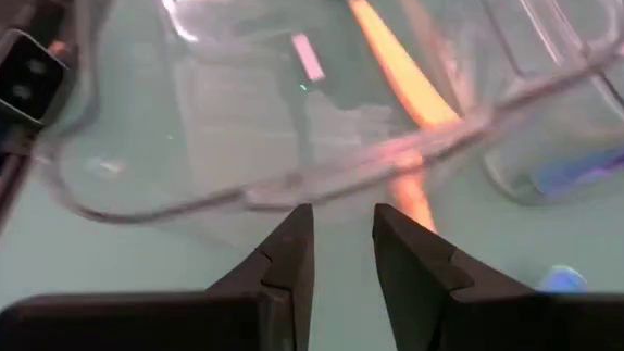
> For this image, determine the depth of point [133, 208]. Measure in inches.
Approx. 9 inches.
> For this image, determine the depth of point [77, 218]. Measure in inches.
Approx. 9 inches.
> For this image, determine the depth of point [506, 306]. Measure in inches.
Approx. 2 inches.
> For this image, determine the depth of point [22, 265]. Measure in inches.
Approx. 8 inches.
